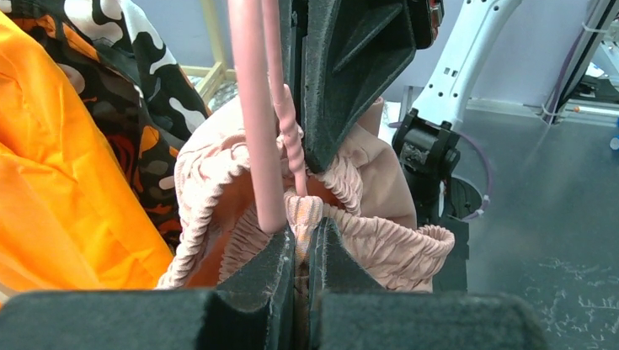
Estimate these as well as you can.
(1) How far away does the gathered waistband at (388, 239) sit from the point where this was shot?
(a) 9 centimetres (b) 15 centimetres
Solution: b
(2) how far the spot at pixel (126, 83) from the gathered waistband at (388, 239)
(a) 199 centimetres (b) 45 centimetres (c) 95 centimetres (d) 21 centimetres
Solution: d
(3) Between the spot at pixel (394, 331) and the spot at pixel (7, 256), what's the distance?
(a) 48 centimetres (b) 24 centimetres (c) 34 centimetres
Solution: c
(4) Give the 3D distance separating the spot at pixel (154, 198) and the spot at pixel (2, 271).
(a) 8 centimetres (b) 16 centimetres (c) 33 centimetres
Solution: b
(5) I need the actual distance from the spot at pixel (612, 230) to the spot at pixel (495, 283), not the on-screen one.
(a) 45 centimetres (b) 22 centimetres
Solution: b
